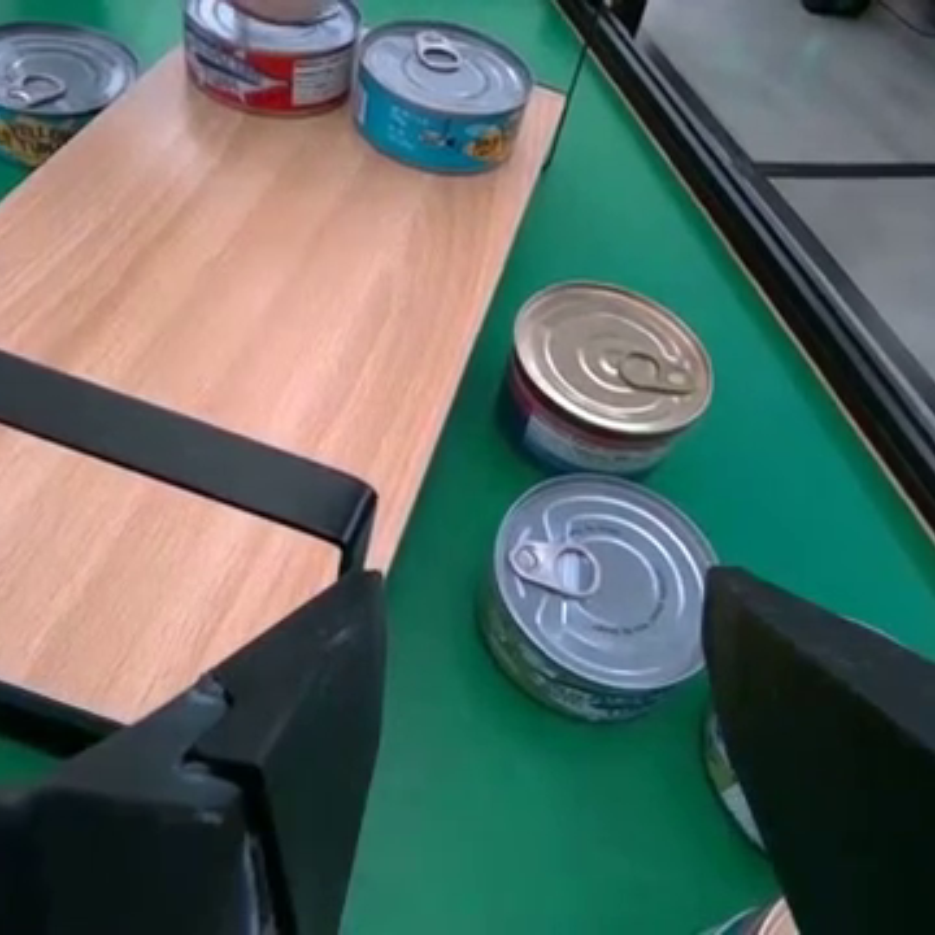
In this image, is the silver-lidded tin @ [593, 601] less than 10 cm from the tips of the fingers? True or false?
false
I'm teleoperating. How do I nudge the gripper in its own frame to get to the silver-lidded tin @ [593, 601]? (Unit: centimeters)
right: 3.7 cm; down: 9.1 cm; forward: 16.6 cm
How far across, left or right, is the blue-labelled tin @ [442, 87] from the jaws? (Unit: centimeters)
left: 1.7 cm
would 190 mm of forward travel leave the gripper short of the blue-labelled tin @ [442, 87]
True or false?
true
